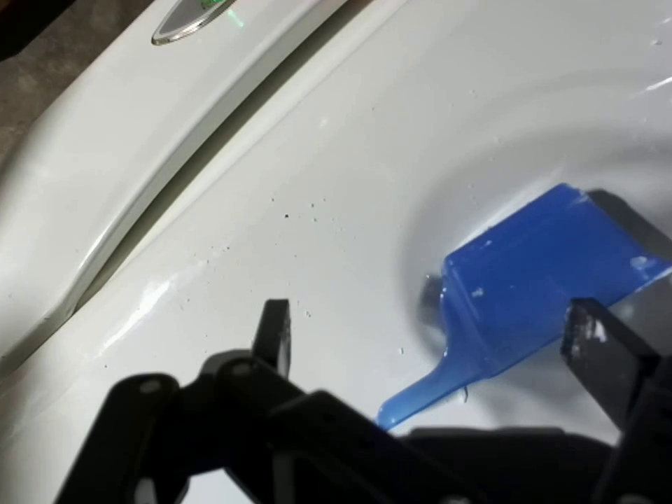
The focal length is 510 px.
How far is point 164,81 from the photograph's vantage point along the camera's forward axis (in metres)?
0.284

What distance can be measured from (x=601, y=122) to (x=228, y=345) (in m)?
0.200

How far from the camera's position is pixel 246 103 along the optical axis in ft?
0.912

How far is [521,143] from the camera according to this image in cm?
23.5

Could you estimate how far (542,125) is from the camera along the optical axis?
0.234m

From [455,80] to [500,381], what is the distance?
14.1 centimetres

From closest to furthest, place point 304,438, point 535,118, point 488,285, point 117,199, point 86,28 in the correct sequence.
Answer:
1. point 304,438
2. point 488,285
3. point 535,118
4. point 117,199
5. point 86,28

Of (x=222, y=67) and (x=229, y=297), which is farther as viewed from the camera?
(x=222, y=67)

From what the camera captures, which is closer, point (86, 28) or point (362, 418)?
point (362, 418)

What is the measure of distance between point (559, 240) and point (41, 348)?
24.6 centimetres

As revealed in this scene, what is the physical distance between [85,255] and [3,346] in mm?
66

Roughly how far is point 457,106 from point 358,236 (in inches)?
2.95

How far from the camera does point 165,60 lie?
0.290 meters

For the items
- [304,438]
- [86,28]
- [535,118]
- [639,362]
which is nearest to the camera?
[304,438]

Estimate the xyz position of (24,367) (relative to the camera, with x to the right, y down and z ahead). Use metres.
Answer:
(-0.157, 0.059, 0.258)

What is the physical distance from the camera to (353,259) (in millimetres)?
241

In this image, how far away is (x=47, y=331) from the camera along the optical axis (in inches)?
10.51

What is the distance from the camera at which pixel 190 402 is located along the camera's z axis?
4.40 inches

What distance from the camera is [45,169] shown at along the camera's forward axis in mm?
300

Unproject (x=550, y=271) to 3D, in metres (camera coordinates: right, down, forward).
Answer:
(0.077, 0.007, 0.186)

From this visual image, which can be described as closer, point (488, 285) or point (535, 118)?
point (488, 285)

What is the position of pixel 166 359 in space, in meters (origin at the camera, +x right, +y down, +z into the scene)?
(-0.082, 0.052, 0.247)

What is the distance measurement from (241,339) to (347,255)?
2.54 inches
